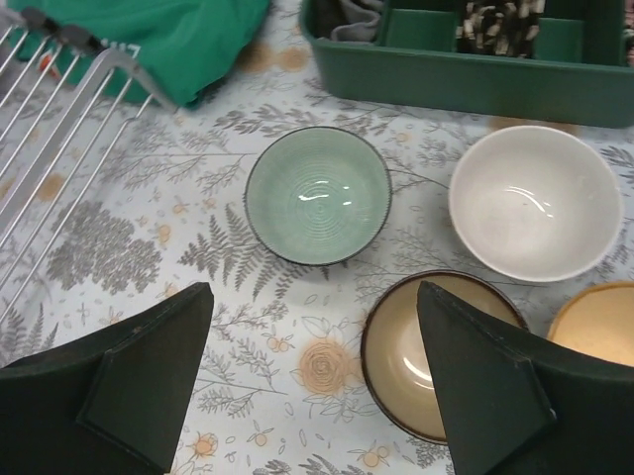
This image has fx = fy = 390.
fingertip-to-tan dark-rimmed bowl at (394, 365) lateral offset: 5.9 cm to the right
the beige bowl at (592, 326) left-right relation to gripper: right
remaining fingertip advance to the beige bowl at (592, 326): 5.1 cm
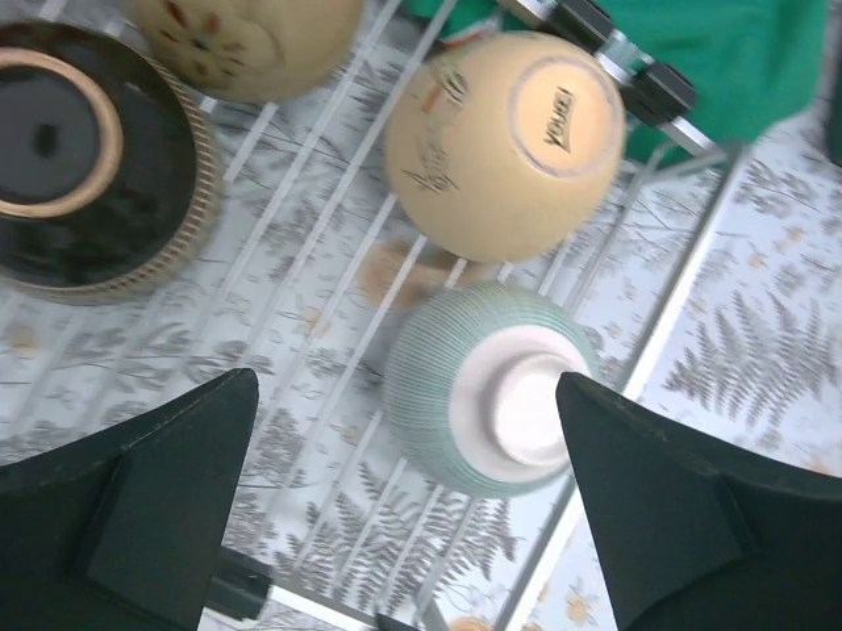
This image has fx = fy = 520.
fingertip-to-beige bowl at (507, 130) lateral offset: 3.9 cm to the right
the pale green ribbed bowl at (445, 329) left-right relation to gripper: right
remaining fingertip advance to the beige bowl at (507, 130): 10.5 cm
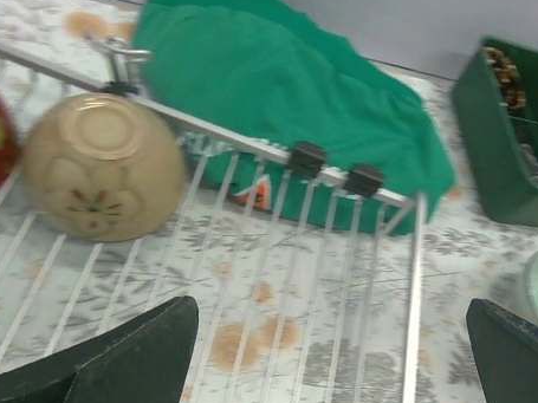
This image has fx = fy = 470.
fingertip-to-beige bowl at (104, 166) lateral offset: 14.7 cm to the left
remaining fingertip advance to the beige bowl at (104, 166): 14.7 cm
